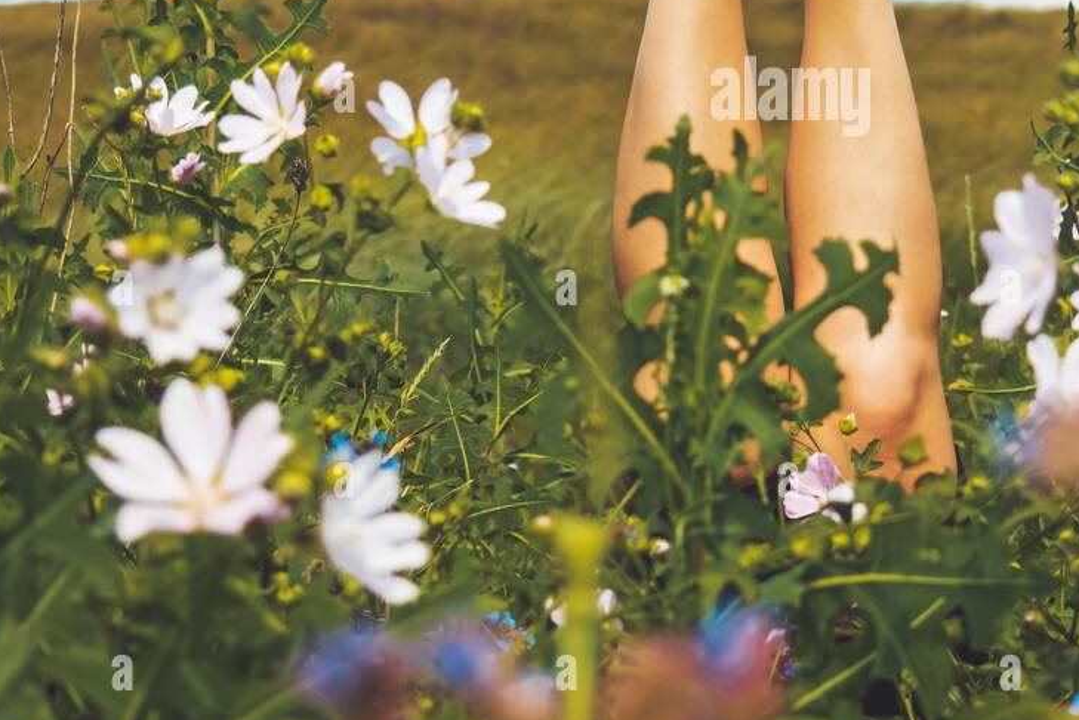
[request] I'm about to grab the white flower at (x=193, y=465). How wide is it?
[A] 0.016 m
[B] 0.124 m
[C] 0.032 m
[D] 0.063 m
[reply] D
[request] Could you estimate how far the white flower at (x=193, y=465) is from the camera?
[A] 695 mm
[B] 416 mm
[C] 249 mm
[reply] A
